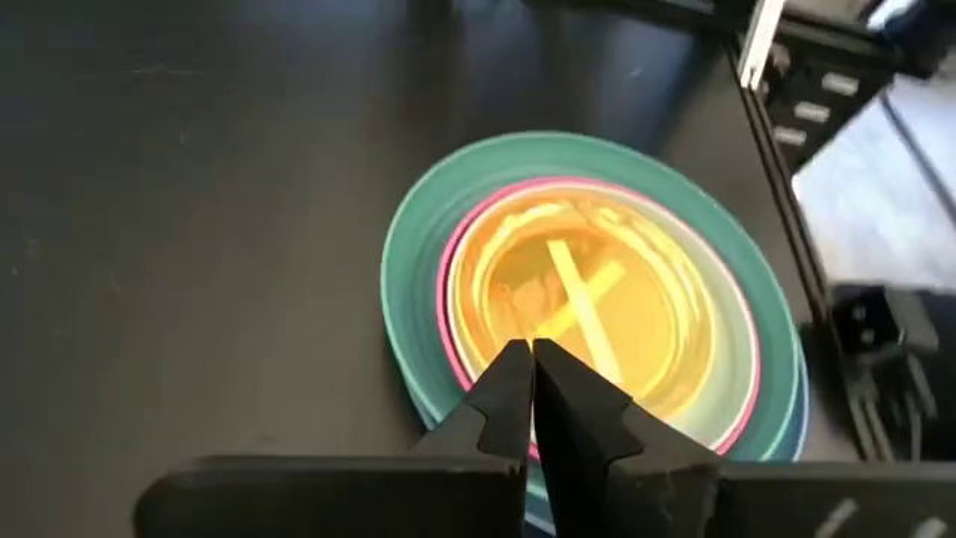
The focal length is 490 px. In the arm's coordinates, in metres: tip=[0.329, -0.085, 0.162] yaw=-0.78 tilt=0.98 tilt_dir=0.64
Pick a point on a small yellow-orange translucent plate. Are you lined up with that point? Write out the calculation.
Small yellow-orange translucent plate: at (575, 292)
Where the gripper would land, going straight down: (432, 500)
Offset right in the picture ≈ 0.078 m
Offset up in the picture ≈ 0.117 m
Picture right, in the arm's axes = (cos(yaw), sin(yaw)) = (cos(-0.78), sin(-0.78)) = (0.711, -0.703)
Picture up, in the arm's axes = (-sin(yaw), cos(yaw)) = (0.703, 0.711)
Move = offset right * picture right + offset up * picture up = 0.078 * (0.711, -0.703) + 0.117 * (0.703, 0.711) = (0.138, 0.028) m
Goal = tip + move = (0.329, -0.085) + (0.138, 0.028) = (0.467, -0.057) m
Length of the move = sqrt(0.138^2 + 0.028^2) = 0.141 m
Lined up (within 0.02 m)? 0.141 >= 0.02, so no
